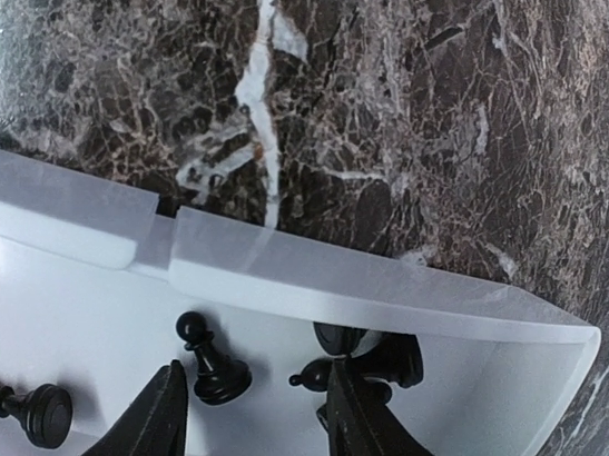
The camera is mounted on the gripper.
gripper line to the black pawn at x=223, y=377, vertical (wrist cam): up by 0.005 m
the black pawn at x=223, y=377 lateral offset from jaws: left by 0.009 m
